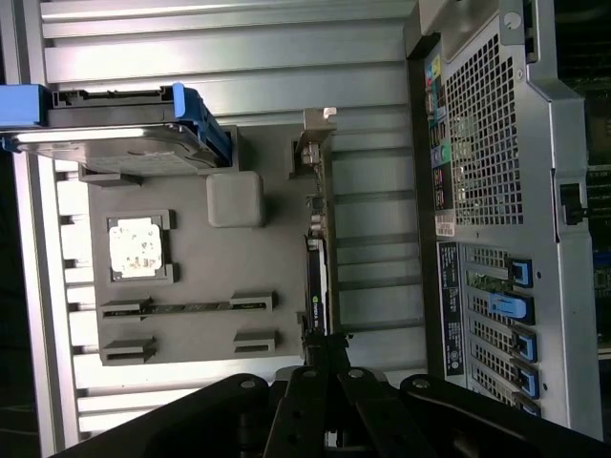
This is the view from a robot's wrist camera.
How far is the gpu located at (x=319, y=267) located from the spot at pixel (x=368, y=246)? Answer in a sentence. The Euclidean distance from the gpu located at (x=319, y=267) to the spot at pixel (x=368, y=246) measures 9.7 cm.
What is the distance between the spot at pixel (x=85, y=213) and the spot at pixel (x=495, y=160), measured point to point? Answer in a sentence. The real-world distance between the spot at pixel (x=85, y=213) and the spot at pixel (x=495, y=160) is approximately 33.7 cm.
Could you figure out which of the spot at pixel (x=402, y=191) and the gpu located at (x=319, y=267) is farther away? Answer in a sentence. For the spot at pixel (x=402, y=191) versus the gpu located at (x=319, y=267), the deeper object is the spot at pixel (x=402, y=191).
Compute the depth of the spot at pixel (x=495, y=160) in camera coordinates. Answer in a sentence. The spot at pixel (x=495, y=160) is at a depth of 22.7 cm.
Which object has the greater depth, the spot at pixel (x=85, y=213) or the spot at pixel (x=426, y=26)? Answer in a sentence. Comparing the spot at pixel (x=426, y=26) and the spot at pixel (x=85, y=213), the more distant object is the spot at pixel (x=85, y=213).
Say the depth of the spot at pixel (x=368, y=246). Answer in a sentence. The spot at pixel (x=368, y=246) lies at roughly 34.7 cm from the camera.
